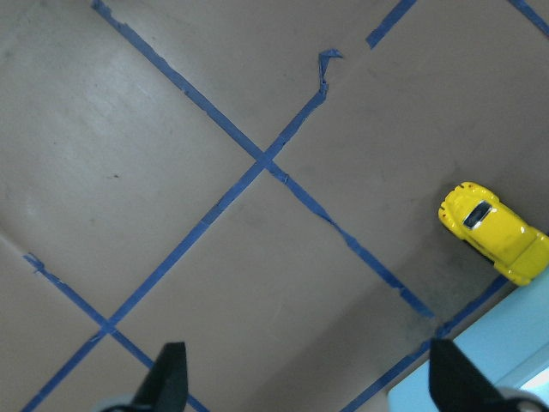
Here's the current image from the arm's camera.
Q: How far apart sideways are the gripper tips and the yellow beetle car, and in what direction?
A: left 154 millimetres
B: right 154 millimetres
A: B
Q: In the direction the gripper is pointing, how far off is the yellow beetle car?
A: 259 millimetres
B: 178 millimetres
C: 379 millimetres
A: B
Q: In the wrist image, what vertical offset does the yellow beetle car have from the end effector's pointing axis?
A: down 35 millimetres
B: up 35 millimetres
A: B
